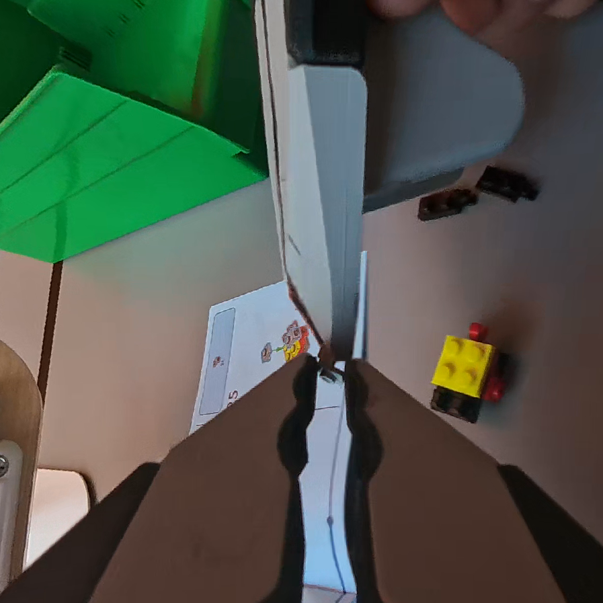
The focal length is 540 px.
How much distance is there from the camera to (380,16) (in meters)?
0.131

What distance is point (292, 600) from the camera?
0.068m

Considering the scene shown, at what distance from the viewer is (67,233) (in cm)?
39.5

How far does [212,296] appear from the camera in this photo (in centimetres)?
29.6

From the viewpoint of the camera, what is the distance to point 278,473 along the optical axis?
3.50 inches

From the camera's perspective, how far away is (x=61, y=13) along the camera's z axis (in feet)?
1.612

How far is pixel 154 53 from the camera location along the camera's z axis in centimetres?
42.9

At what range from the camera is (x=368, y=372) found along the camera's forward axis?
0.397 feet

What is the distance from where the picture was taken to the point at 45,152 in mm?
280
